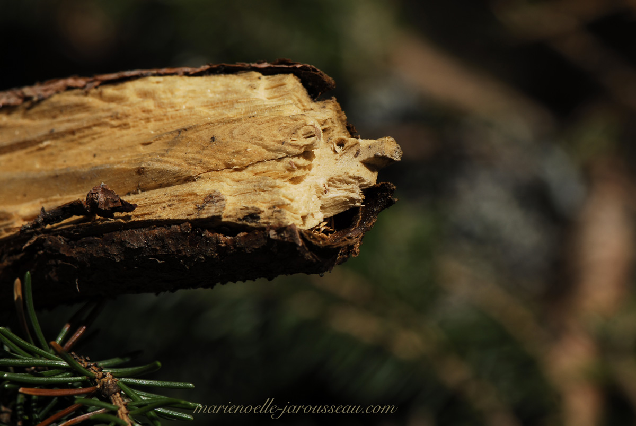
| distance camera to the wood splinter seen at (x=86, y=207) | 10.0 cm |
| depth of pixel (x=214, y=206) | 9.8 cm |
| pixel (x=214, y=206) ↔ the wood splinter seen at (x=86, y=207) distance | 2.4 cm |
